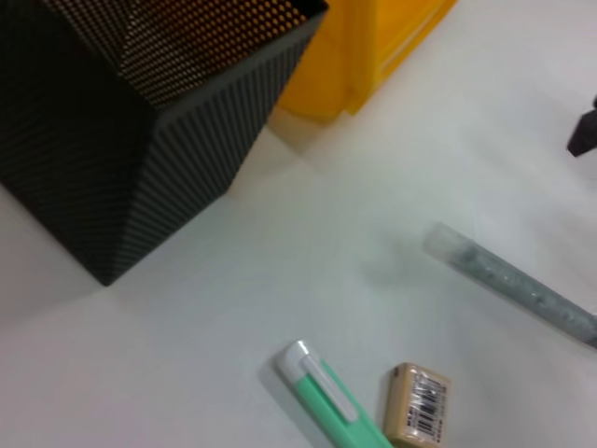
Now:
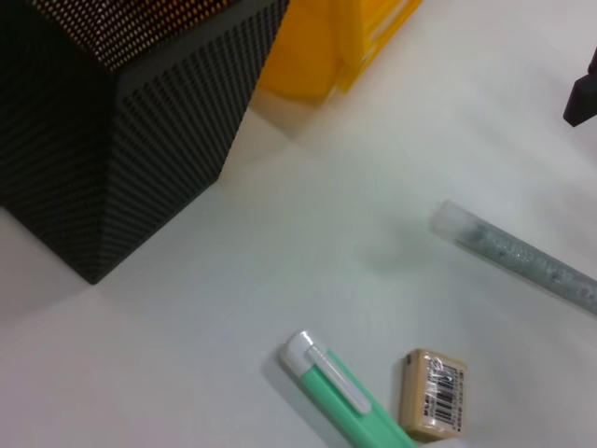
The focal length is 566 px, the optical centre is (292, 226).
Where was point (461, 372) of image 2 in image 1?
[444, 387]
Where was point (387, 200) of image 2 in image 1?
[385, 218]
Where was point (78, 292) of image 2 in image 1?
[90, 293]
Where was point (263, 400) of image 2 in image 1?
[259, 403]
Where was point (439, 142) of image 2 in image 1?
[438, 165]
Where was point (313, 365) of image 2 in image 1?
[307, 373]
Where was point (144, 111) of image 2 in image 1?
[174, 139]
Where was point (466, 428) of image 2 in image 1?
[445, 440]
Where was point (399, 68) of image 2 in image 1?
[404, 91]
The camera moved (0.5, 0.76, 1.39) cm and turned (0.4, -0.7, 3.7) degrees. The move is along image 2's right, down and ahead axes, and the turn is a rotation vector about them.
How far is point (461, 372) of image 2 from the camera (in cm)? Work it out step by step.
In image 1: (444, 387)
Lens distortion: small
With the camera's turn undone = (444, 387) rotated by (-0.4, 0.7, -3.7) degrees = (462, 381)
Disparity in y = 381 - 372 = 9 px, too small to triangulate
Depth ≈ 22.3 cm
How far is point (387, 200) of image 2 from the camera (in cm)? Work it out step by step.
In image 1: (385, 218)
Lens distortion: small
With the camera's turn undone = (385, 218) rotated by (-0.4, 0.7, -3.7) degrees = (392, 216)
Disparity in y = 216 - 200 = 16 px
Pixels from centre = 216 - 226 = -10 px
Depth = (focal length · move down - pixels from centre · move ahead) / disparity = (566 · 0.76 - (-10) · 1.39) / 16 = (430.16 - (-13.9)) / 16 = 444.06 / 16 = 27.8 cm
